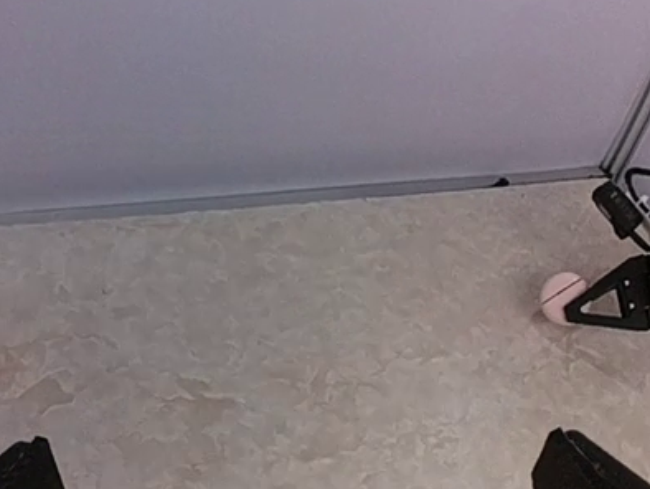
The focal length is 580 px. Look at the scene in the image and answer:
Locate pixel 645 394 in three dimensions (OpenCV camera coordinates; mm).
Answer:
(320, 154, 512)

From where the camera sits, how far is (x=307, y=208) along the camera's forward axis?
24.15 inches

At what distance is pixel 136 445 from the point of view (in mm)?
380

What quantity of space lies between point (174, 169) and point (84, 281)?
0.16 m

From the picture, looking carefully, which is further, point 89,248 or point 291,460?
point 89,248

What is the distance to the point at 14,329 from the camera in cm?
42.0

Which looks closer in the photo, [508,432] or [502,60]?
[508,432]

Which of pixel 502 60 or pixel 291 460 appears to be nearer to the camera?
pixel 291 460

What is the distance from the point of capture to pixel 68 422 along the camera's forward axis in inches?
14.88

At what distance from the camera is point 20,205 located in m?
0.54

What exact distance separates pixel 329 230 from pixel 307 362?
0.17 meters

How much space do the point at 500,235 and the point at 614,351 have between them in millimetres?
187

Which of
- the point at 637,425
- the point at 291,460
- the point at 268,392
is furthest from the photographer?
the point at 637,425

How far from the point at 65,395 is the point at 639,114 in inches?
33.52

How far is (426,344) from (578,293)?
15.6cm

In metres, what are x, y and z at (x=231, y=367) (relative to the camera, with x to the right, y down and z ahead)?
(-0.072, 0.097, 0.449)

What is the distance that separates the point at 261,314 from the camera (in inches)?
19.52

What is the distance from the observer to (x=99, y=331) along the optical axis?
441 mm

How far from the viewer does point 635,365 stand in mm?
540

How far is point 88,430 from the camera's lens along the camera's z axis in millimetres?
377

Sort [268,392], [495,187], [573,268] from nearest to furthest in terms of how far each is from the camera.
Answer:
[268,392] < [573,268] < [495,187]

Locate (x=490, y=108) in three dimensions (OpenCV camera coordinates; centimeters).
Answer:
(20.7, -16.5, 68.9)

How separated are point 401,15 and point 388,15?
0.01m
